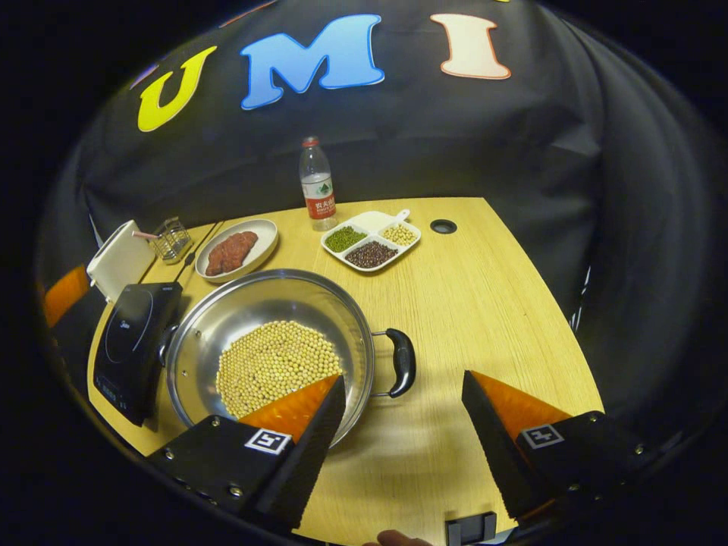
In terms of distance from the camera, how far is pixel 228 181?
56.5 cm

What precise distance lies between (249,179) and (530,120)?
2.379 feet

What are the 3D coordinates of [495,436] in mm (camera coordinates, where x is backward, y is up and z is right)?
(-69, -79, 52)

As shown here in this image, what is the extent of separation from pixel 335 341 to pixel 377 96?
54.2 centimetres

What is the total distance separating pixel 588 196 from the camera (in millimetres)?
382

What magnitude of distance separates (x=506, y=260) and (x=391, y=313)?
0.23 meters

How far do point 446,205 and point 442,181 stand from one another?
0.246 feet

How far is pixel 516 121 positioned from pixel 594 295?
56.5 centimetres

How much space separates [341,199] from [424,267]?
342 mm

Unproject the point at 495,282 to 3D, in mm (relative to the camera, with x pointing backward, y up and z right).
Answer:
(-333, -16, 200)

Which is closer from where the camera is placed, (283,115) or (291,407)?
(291,407)

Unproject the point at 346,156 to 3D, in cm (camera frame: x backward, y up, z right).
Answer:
(-51.9, 31.2, -4.9)

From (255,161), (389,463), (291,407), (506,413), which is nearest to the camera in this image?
(506,413)

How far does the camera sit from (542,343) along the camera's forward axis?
0.777ft

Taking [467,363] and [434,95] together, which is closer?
[467,363]

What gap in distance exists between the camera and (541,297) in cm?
29.2

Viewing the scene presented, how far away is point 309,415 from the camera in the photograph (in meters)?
0.09

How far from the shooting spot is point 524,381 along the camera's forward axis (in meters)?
0.21

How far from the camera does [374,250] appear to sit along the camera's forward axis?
1.379 ft

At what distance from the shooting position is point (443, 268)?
0.38 metres

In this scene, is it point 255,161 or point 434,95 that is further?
point 255,161

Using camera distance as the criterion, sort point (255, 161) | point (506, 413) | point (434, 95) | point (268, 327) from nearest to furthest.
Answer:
point (506, 413), point (268, 327), point (434, 95), point (255, 161)

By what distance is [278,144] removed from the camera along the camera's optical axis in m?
0.49
